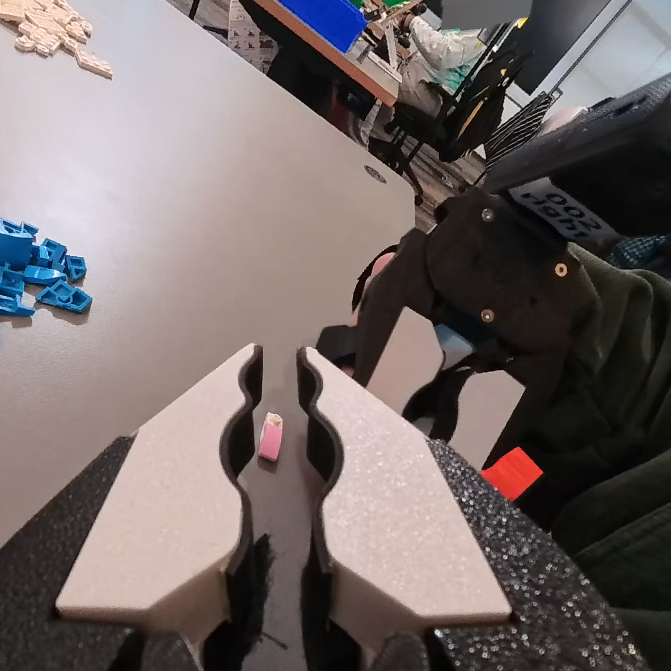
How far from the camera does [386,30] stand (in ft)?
6.527

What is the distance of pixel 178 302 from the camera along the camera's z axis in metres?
0.230

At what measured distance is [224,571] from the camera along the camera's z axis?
6.3cm

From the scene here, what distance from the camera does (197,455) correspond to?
86mm

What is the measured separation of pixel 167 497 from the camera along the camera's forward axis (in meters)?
0.075

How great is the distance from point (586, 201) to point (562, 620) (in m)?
0.150

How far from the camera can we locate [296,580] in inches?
6.28

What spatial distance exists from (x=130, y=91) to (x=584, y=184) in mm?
349

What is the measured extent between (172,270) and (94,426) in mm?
114

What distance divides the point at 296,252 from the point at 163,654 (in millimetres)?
315

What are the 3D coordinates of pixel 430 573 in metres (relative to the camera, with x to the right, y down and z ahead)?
(0.014, 0.036, 0.067)

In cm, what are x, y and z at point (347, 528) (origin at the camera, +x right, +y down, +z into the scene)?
(0.1, 3.2, 7.3)

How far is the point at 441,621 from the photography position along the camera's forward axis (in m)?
0.060

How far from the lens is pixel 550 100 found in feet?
13.872

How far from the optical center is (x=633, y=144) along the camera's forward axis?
13.9 cm

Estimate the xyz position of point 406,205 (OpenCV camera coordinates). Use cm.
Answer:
(8.1, -15.6, 61.7)
